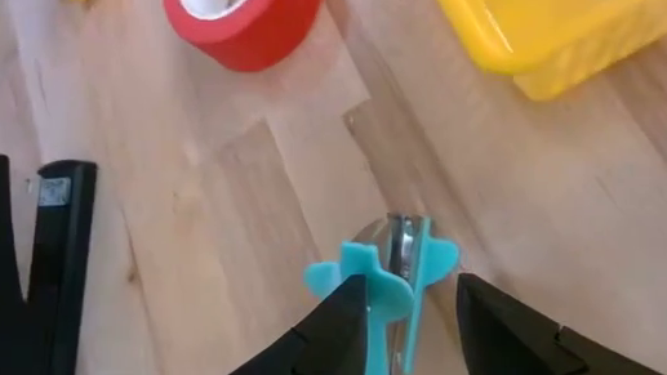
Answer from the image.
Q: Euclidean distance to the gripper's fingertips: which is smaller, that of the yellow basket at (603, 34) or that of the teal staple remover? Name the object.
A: teal staple remover
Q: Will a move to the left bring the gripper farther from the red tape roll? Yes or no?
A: no
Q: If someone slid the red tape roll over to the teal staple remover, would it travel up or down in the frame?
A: down
